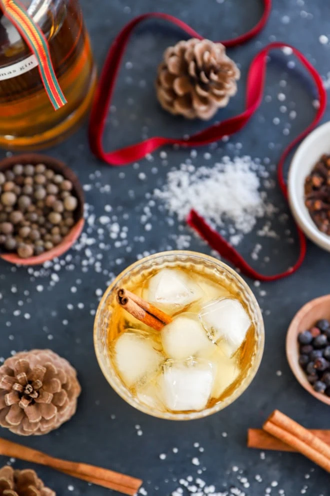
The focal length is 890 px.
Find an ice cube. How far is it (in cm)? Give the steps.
Position in the image: (225, 322)
Edges: (209, 303), (242, 341)
Size in the image = √((242 − 209)² + (341 − 303)²) = 50 px
Actual size ≈ 2.5 cm
Depth = focal length × actual size / size in the image = 890 × 2.5 / 50 = 44.5 cm
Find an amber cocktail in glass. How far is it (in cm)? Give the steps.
Position in the image: (184, 342)
Edges: (127, 401), (235, 272)
Size in the image = √((235 − 127)² + (401 − 272)²) = 168 px
Actual size ≈ 8.4 cm
Depth = focal length × actual size / size in the image = 890 × 8.4 / 168 = 44.5 cm
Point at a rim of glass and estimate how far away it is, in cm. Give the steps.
Position in the image: (123, 389)
Edges: (179, 250), (179, 419)
Size in the image = 419 − 250 = 169 px
Actual size ≈ 8.3 cm
Depth = focal length × actual size / size in the image = 890 × 8.3 / 169 = 43.7 cm
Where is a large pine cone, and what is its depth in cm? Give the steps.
Position in the image: (196, 79)
Edges: (161, 103), (228, 57)
Size in the image = √((228 − 161)² + (103 − 57)²) = 81 px
Actual size ≈ 4.6 cm
Depth = focal length × actual size / size in the image = 890 × 4.6 / 81 = 50.5 cm
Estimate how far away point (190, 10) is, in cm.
53.7
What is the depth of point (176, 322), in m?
0.436
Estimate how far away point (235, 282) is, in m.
0.454
